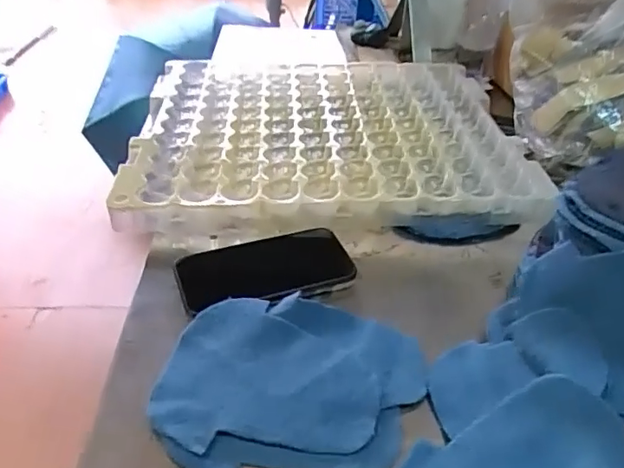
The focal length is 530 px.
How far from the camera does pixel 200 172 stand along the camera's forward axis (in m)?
0.593

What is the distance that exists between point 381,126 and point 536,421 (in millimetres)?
437

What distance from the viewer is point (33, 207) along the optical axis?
6.297ft

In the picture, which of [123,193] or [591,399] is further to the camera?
[123,193]

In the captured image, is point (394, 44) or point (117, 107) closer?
point (394, 44)

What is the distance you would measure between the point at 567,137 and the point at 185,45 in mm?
1563

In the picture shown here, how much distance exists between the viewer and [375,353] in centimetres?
40.0

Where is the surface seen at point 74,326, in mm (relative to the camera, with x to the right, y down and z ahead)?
(-665, 258, 1513)

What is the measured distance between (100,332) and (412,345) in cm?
126.7

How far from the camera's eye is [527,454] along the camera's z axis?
0.323m

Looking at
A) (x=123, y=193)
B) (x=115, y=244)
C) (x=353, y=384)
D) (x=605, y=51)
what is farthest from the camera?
(x=115, y=244)

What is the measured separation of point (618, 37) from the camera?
0.574 m

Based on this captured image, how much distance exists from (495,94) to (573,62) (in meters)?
0.265

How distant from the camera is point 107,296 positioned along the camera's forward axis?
1579mm

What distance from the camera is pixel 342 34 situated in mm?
1004

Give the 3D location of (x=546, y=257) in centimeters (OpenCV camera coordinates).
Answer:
(18.1, 1.8, 40.1)

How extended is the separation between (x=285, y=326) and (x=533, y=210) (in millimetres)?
289

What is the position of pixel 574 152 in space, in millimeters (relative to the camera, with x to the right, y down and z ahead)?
(297, -92, 585)

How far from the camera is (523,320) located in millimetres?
395

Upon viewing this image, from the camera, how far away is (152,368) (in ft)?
1.241

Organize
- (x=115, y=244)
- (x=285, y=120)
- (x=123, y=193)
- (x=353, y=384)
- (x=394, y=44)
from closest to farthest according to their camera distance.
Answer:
(x=353, y=384) → (x=123, y=193) → (x=285, y=120) → (x=394, y=44) → (x=115, y=244)

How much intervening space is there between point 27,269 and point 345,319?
161.8 centimetres

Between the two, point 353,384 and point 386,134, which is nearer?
point 353,384
